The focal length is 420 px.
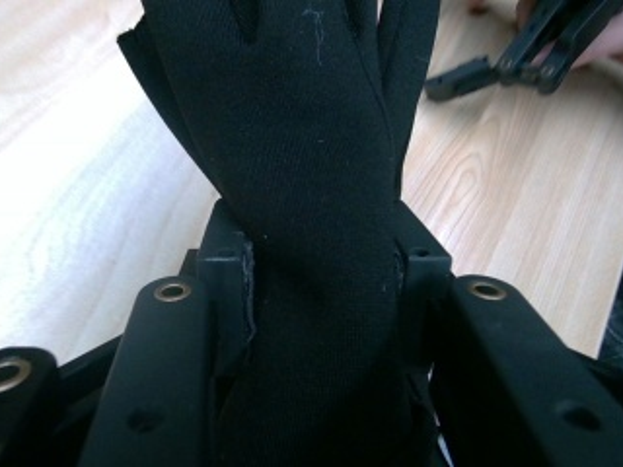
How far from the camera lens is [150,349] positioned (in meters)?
0.061

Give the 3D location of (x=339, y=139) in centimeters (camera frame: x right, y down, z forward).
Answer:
(0.5, -1.8, 8.3)

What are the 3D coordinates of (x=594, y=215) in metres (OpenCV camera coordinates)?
(0.190, -0.012, 0.299)

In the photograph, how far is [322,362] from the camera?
8.4cm

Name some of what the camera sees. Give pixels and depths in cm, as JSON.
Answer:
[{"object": "black glove", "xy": [304, 146], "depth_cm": 8.2}]

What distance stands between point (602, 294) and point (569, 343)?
45 millimetres

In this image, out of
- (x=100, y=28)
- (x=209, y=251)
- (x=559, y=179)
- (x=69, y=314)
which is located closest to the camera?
(x=209, y=251)

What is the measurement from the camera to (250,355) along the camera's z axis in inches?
3.47

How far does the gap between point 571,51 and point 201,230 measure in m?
0.228

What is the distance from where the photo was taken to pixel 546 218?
0.938ft

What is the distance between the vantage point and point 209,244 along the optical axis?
0.086 m

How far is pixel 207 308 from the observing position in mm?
73

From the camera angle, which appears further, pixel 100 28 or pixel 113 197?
pixel 100 28

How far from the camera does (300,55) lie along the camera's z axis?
0.079m

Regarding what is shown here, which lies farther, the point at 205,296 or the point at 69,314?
the point at 69,314

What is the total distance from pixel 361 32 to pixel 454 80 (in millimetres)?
206

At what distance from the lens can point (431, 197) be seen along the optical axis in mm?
266

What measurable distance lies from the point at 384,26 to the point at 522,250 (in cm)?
21.8
